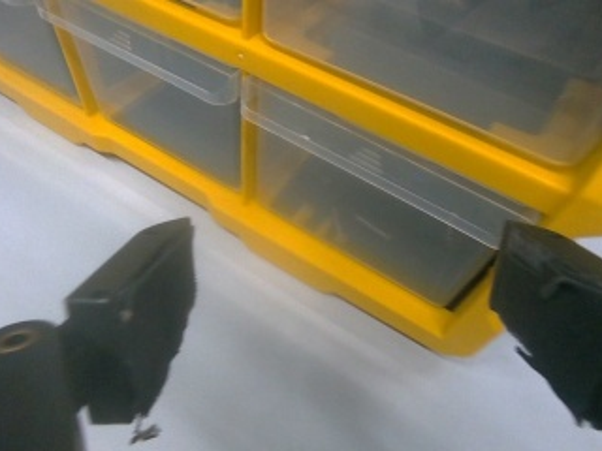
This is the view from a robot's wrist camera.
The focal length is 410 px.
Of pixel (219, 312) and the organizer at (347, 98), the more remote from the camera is pixel (219, 312).
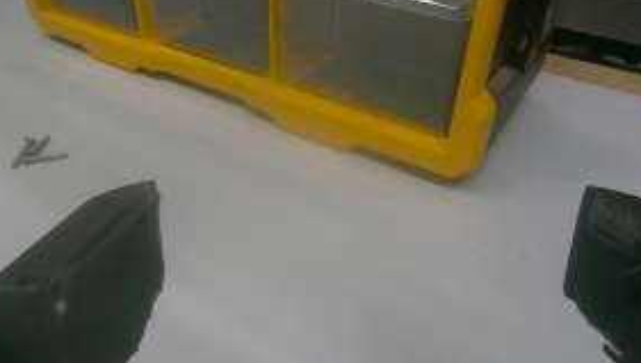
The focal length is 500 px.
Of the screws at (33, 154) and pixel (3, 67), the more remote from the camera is pixel (3, 67).
